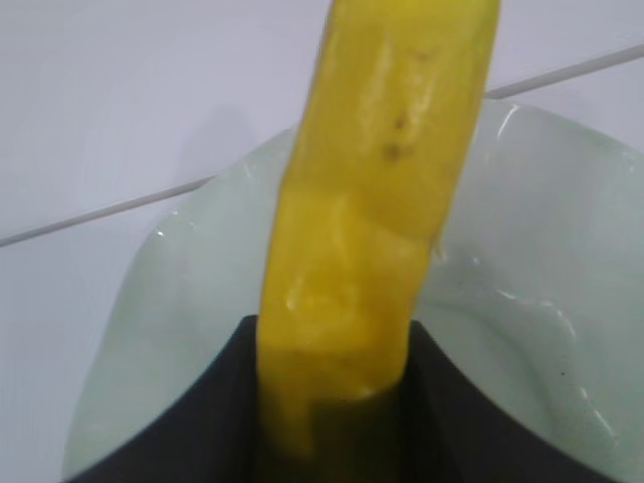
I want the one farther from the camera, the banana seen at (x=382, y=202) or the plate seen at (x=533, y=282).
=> plate
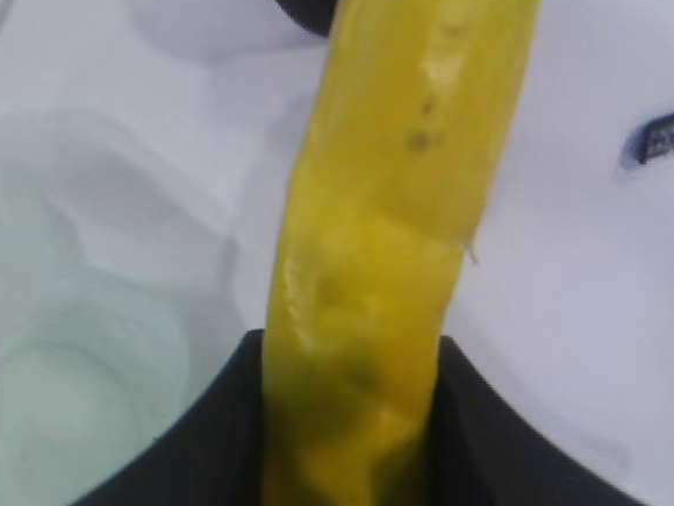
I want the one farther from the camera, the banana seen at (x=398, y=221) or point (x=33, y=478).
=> point (x=33, y=478)
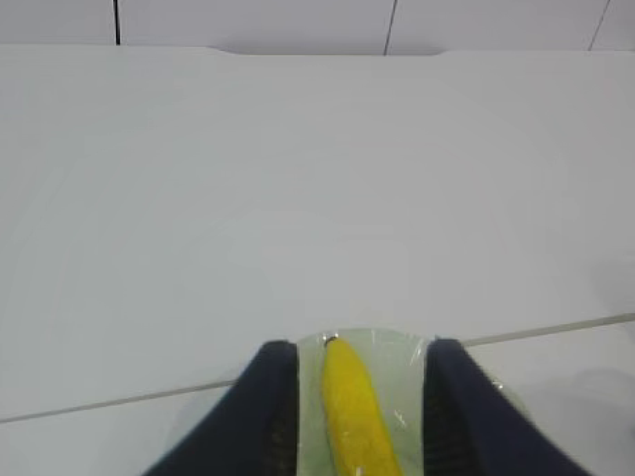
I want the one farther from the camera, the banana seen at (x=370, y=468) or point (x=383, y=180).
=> point (x=383, y=180)
